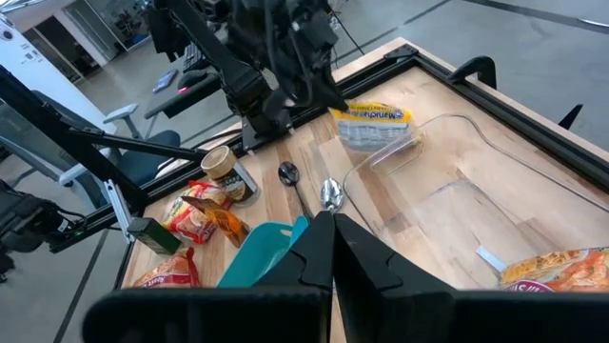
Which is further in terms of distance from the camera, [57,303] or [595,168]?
[57,303]

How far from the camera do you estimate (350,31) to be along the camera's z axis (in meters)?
3.37

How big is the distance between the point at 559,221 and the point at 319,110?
1.594 ft

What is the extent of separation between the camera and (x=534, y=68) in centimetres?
177.0

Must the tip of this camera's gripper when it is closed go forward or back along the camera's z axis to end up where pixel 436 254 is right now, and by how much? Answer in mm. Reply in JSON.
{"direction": "forward", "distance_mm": 261}

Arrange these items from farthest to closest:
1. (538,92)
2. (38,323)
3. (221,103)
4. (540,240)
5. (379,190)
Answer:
(221,103), (38,323), (538,92), (379,190), (540,240)

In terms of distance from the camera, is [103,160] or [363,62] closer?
[103,160]

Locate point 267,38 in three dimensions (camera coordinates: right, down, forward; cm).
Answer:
(-5.0, -17.9, 41.1)

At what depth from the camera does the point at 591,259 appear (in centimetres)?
21.3

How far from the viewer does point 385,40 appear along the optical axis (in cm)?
282.4

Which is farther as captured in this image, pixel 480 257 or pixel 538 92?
pixel 538 92

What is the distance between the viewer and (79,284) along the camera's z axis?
2.16 metres

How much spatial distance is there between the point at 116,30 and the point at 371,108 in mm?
5827

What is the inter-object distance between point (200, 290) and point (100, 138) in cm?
74.3

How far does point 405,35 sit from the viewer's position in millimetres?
2743

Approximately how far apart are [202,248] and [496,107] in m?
0.55

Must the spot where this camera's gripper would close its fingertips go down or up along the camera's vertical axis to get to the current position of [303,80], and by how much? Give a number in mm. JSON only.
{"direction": "up", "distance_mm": 148}

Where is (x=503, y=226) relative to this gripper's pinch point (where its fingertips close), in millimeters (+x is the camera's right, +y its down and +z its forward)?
(222, 44, 249)

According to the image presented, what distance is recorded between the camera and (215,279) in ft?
1.63

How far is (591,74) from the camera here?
61.43 inches

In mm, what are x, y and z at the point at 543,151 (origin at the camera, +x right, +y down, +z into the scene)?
(313, -29, 401)

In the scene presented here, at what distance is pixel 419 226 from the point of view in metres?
0.41

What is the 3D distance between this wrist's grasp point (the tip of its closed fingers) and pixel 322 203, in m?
0.40

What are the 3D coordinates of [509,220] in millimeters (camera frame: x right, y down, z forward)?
(240, 56, 360)

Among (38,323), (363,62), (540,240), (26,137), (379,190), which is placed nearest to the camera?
(540,240)

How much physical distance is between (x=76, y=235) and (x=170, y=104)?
1.722 feet

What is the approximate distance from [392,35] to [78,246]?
130.25 inches
